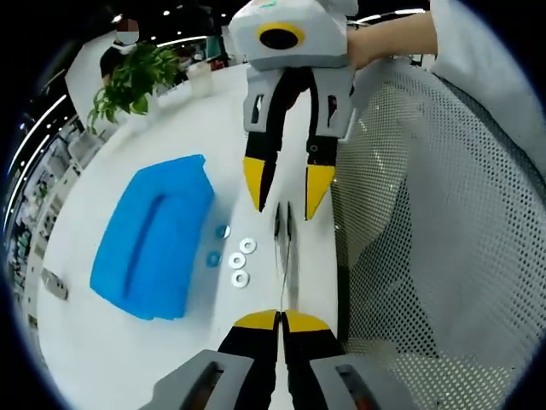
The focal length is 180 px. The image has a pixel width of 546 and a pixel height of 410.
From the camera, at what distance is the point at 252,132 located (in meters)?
0.135

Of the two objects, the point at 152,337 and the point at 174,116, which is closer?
the point at 152,337

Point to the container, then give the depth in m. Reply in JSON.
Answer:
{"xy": [153, 240], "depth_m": 0.179}

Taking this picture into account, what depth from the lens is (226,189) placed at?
0.214 meters

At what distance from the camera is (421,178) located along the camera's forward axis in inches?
5.17

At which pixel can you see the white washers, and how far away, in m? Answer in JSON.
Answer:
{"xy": [239, 262], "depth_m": 0.162}

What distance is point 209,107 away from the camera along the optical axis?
40.6 centimetres

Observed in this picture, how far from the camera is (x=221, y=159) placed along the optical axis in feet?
0.822

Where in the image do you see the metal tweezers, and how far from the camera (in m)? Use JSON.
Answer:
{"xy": [285, 255], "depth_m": 0.163}

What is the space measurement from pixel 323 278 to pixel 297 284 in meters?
0.023

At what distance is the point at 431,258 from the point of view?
11.2cm

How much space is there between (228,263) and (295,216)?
82 mm

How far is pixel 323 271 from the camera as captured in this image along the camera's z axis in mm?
152

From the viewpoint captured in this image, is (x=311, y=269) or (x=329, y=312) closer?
(x=329, y=312)

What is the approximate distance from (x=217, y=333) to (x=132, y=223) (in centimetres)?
17.2

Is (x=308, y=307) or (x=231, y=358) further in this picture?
(x=308, y=307)

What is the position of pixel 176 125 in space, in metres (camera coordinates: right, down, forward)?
(-0.288, -0.258, 0.370)

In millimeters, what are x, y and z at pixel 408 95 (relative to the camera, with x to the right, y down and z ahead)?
(139, -142, 127)

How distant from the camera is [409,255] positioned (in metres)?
0.134

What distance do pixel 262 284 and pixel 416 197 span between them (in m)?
0.165
